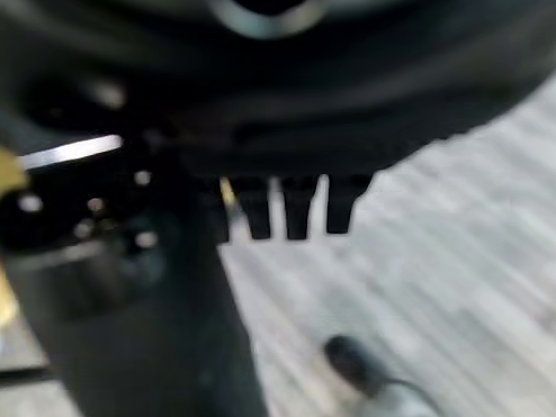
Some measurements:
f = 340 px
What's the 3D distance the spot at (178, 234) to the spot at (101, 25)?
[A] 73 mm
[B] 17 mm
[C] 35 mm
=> [C] 35 mm
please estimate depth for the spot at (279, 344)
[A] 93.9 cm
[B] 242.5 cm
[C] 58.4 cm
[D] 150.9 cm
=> [C] 58.4 cm
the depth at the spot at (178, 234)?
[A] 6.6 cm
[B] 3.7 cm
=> [A] 6.6 cm
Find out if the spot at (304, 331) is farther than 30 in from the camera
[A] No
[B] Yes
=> [A] No
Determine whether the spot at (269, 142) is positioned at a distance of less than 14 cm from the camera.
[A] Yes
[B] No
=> [A] Yes
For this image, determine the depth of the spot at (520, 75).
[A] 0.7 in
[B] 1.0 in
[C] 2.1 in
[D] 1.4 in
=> [C] 2.1 in
